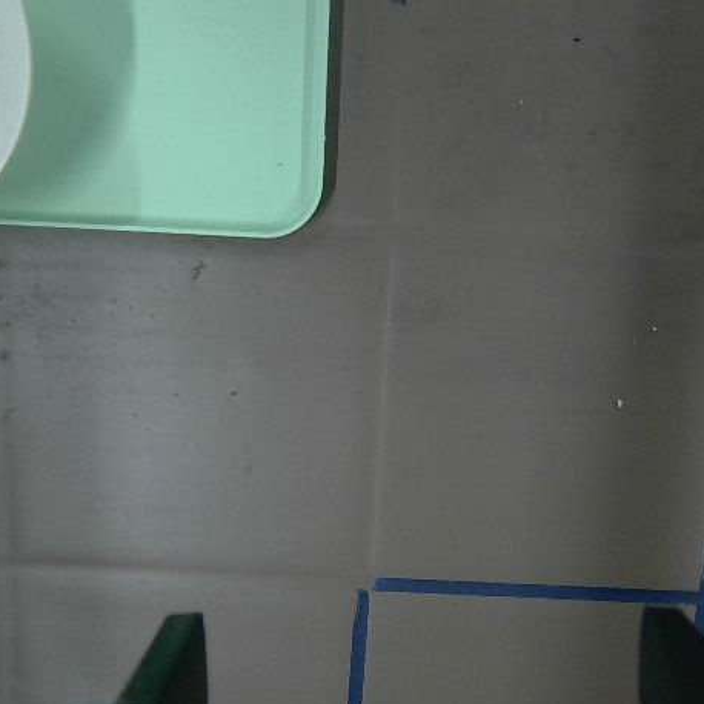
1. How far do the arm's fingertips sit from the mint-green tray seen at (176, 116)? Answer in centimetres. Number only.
37
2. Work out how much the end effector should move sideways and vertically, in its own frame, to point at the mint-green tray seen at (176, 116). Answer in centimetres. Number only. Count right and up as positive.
(-13, 18)
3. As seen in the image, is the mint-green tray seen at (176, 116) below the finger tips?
no
